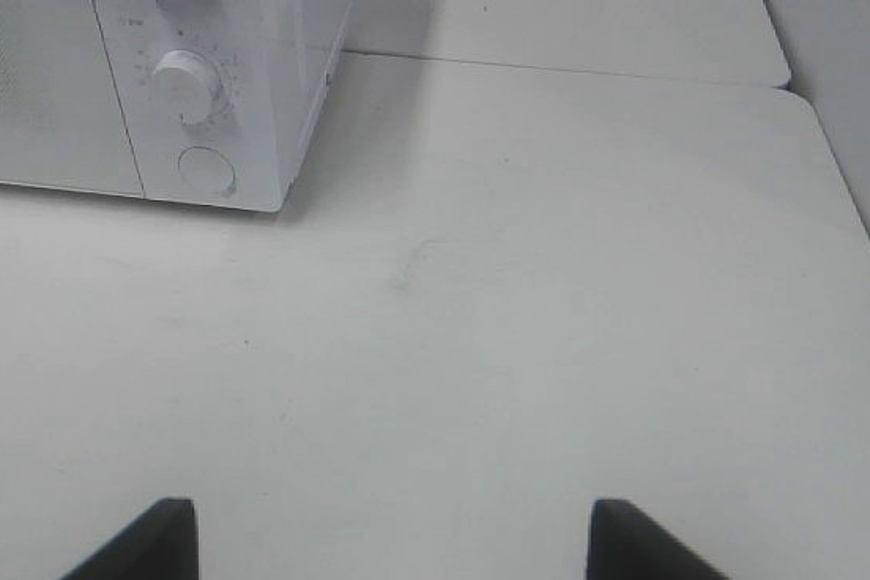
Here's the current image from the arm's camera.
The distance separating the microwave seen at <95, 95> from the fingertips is 43.6 cm.
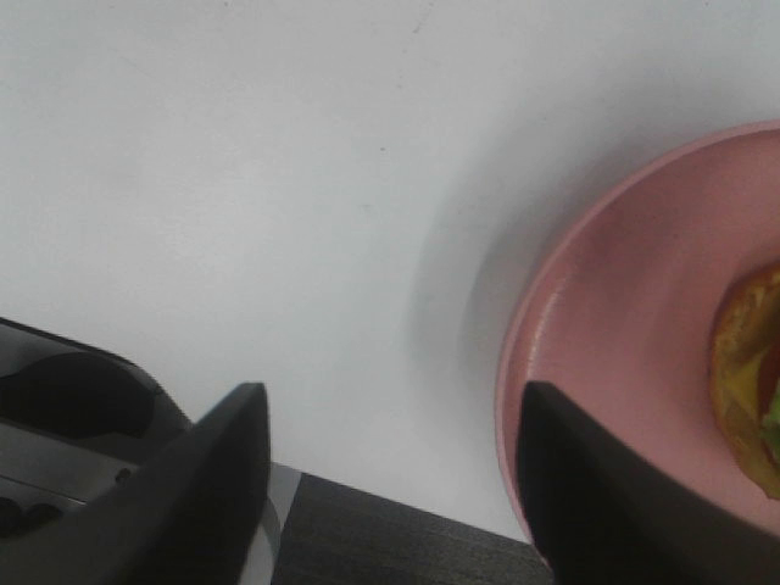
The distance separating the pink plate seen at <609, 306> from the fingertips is 16.2 cm.
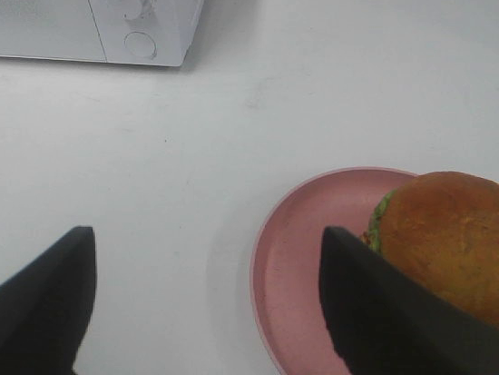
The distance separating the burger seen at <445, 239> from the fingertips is 21.6 cm.
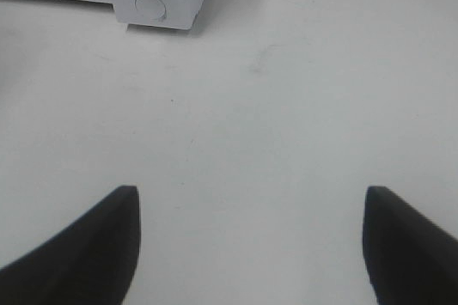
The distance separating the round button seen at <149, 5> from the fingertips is 42.7 cm.
